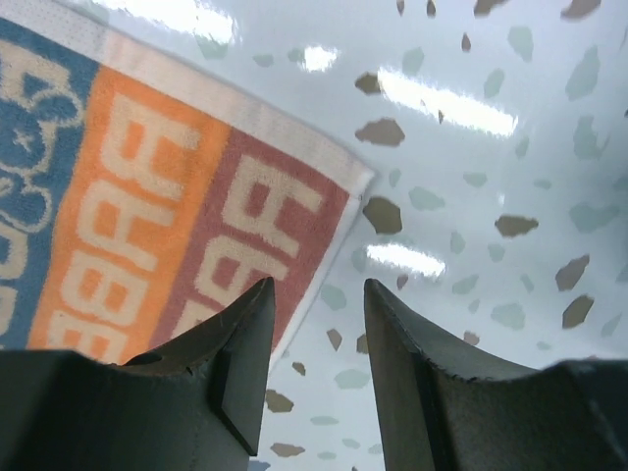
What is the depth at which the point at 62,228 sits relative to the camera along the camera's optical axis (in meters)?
0.190

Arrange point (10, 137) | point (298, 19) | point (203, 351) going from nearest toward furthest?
point (203, 351)
point (298, 19)
point (10, 137)

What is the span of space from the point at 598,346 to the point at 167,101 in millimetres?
246

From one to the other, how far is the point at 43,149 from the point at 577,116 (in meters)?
0.238

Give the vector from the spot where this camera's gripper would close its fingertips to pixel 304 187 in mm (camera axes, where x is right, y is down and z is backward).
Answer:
(-7, -43, -29)

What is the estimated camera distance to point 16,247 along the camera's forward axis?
195mm

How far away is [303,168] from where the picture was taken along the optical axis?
0.175 metres

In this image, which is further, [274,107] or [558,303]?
[558,303]

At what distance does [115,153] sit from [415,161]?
0.137 meters

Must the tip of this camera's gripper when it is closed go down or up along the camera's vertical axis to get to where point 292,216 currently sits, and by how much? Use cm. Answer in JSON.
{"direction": "up", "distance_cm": 3.0}

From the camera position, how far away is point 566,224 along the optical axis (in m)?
0.179

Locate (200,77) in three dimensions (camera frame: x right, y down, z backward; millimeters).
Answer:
(-51, -70, -163)

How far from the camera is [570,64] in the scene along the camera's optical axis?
0.155 m

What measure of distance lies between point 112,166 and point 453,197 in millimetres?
159

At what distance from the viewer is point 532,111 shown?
0.531 ft

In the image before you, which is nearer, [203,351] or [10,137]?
[203,351]

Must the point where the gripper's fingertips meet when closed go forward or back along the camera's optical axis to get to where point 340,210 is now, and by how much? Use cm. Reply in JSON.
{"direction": "forward", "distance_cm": 3.2}

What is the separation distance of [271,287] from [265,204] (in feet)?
0.179

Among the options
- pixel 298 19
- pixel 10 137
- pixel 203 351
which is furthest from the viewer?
pixel 10 137

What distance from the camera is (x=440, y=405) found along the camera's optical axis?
5.7cm

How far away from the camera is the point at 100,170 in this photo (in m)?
0.180

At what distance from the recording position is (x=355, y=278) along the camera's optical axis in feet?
0.637

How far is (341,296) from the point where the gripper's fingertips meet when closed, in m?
0.051

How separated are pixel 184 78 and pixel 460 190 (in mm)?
131

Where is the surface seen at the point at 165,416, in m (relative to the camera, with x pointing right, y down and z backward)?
(-0.021, 0.024, -0.052)

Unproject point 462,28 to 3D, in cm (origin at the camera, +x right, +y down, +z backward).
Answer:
(5.6, -8.5, -15.2)
